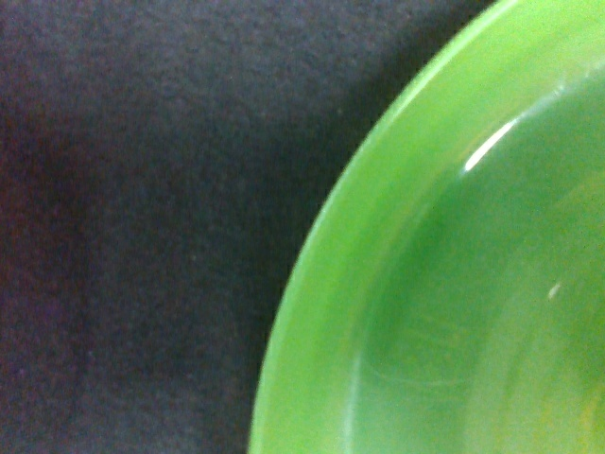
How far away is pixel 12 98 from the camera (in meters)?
0.106

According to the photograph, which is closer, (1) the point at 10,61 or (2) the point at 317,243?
(2) the point at 317,243

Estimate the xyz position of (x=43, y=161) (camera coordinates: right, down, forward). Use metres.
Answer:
(-0.047, -0.012, 0.105)

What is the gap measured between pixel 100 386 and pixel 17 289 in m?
0.023

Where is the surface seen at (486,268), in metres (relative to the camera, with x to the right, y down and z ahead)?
(0.032, 0.007, 0.101)

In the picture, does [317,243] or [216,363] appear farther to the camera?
[216,363]

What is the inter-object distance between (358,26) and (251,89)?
22 mm

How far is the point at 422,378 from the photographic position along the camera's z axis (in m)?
0.101

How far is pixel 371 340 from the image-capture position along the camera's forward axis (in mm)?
98

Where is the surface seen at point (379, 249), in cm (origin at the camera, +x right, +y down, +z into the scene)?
(1.2, 0.3, 9.4)

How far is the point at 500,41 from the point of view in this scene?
86 millimetres

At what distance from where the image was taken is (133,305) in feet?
0.343

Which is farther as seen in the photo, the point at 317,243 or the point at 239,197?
the point at 239,197

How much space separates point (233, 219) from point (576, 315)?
63 mm

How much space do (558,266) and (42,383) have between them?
94 mm

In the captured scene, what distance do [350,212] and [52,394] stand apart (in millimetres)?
64

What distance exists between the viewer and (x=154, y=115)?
0.105 m

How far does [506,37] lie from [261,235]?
0.051 metres

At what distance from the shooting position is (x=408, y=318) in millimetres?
100

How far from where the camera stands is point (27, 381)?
0.105 meters

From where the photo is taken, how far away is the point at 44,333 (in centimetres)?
10.5
